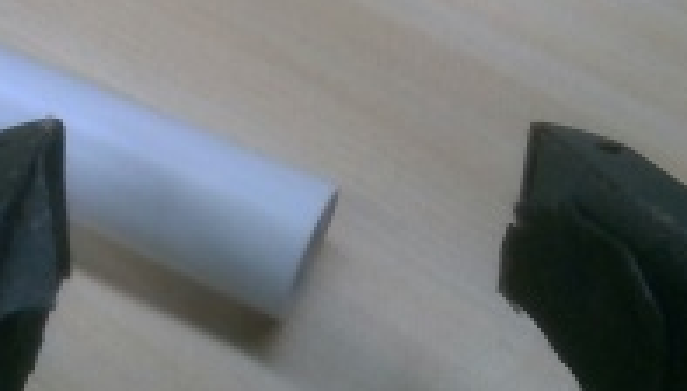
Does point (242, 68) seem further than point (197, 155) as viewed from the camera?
Yes

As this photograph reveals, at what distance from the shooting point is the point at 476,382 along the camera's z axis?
0.478 ft

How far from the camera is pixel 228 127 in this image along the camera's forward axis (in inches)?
6.37

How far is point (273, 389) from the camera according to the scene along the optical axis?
14.0 cm

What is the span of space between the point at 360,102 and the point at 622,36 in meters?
0.065

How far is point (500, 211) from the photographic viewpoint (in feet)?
0.529

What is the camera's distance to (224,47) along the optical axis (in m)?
0.171

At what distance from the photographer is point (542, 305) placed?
99mm

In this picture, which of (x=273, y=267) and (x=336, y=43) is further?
(x=336, y=43)

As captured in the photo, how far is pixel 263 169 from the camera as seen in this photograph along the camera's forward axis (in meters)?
0.136

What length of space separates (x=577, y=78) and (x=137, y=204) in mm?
103

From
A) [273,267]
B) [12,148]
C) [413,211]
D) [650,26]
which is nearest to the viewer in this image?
[12,148]

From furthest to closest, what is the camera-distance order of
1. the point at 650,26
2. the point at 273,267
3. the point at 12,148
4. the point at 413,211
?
the point at 650,26 → the point at 413,211 → the point at 273,267 → the point at 12,148

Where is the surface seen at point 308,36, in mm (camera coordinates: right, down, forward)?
(-8, -37, 175)

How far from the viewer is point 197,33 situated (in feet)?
0.562

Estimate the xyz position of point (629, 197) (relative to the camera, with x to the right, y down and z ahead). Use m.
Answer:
(0.028, 0.000, 0.082)

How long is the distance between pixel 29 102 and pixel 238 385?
0.066m

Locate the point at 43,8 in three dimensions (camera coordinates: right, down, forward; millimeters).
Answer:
(-71, -44, 170)

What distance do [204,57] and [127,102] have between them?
31 mm

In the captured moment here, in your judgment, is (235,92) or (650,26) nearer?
(235,92)

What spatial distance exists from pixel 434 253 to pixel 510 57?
5.2 centimetres

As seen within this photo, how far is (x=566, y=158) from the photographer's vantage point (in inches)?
3.66
